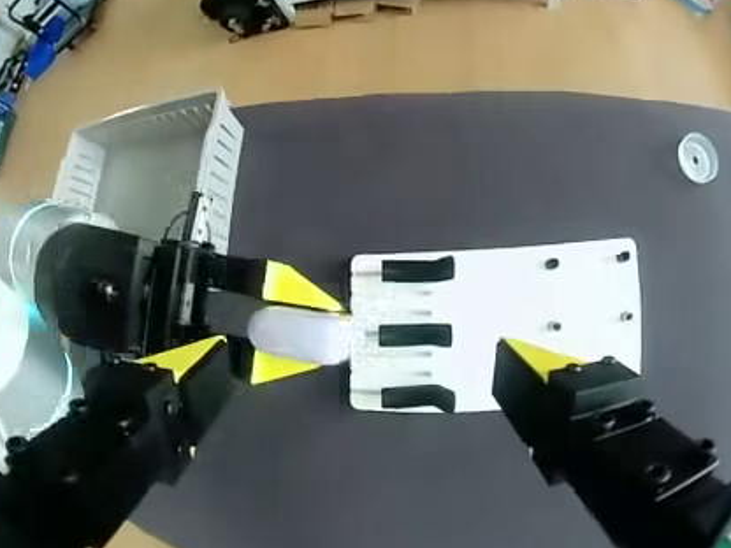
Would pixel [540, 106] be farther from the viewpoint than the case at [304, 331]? yes
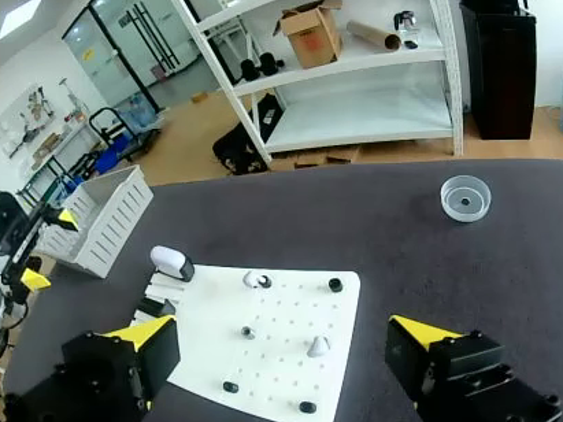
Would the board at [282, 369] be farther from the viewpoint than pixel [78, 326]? no
